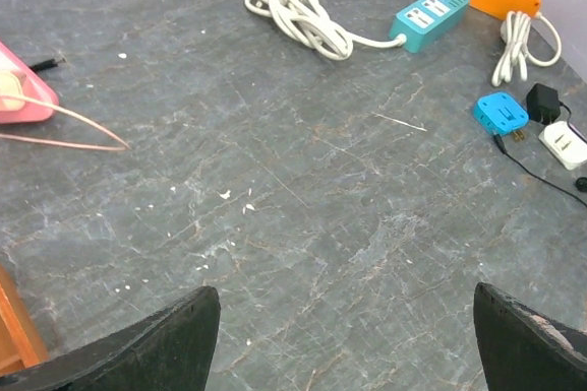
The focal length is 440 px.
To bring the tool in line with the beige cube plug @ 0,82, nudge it left.
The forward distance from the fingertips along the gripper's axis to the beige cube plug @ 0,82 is 21.6 centimetres.
